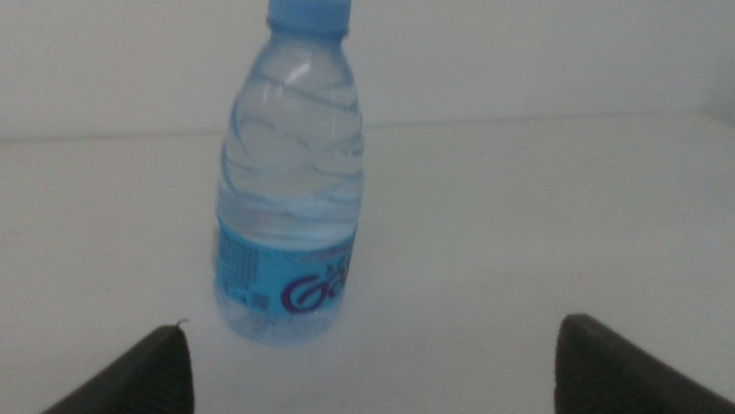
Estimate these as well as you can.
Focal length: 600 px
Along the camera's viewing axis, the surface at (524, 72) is 586 mm out.
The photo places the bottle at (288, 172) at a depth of 235 mm.
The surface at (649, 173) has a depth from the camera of 532 mm.
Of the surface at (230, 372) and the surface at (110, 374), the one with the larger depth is the surface at (230, 372).
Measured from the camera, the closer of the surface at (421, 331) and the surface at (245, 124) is the surface at (245, 124).
